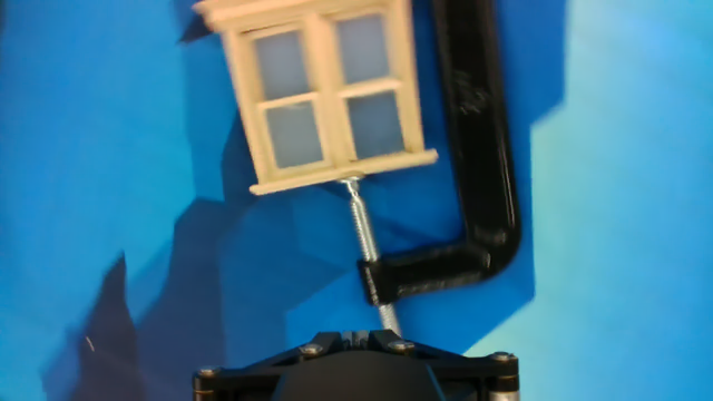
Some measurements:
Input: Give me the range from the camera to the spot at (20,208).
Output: Its depth is about 43.9 cm.
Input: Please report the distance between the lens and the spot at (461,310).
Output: Maybe 42.8 cm.
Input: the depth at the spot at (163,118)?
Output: It's roughly 41.1 cm from the lens.
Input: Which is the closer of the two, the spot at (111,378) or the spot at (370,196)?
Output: The closer one is the spot at (370,196).
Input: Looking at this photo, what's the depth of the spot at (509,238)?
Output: About 39.6 cm.
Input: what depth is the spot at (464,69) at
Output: Its depth is about 37.1 cm.
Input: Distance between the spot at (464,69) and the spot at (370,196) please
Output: Close to 12.1 cm.
